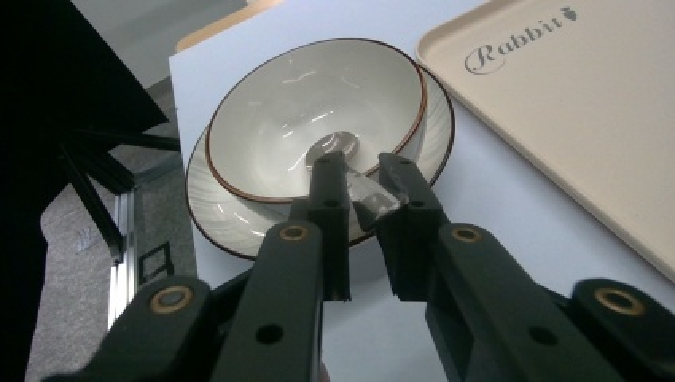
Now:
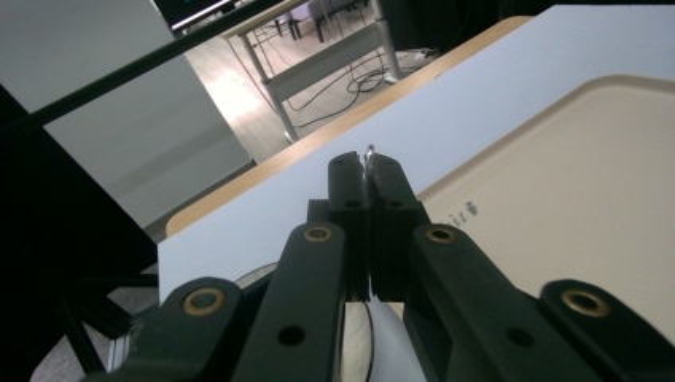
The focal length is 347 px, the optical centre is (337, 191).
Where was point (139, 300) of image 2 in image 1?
[141, 160]
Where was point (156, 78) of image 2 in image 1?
out of view
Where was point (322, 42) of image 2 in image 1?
out of view
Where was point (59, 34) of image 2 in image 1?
out of view
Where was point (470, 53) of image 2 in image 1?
out of view
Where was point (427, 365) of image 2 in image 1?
on the gripper
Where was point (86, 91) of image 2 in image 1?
out of view
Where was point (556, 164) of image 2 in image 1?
out of view
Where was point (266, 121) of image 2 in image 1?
out of view
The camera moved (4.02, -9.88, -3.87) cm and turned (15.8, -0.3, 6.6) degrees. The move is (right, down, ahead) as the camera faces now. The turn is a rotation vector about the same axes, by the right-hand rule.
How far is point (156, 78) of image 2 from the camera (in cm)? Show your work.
Same point in image 1: out of view, so can't triangulate
Estimated depth ≈ 159.2 cm
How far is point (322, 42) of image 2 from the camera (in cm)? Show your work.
Same point in image 1: out of view, so can't triangulate
Estimated depth ≈ 350.0 cm
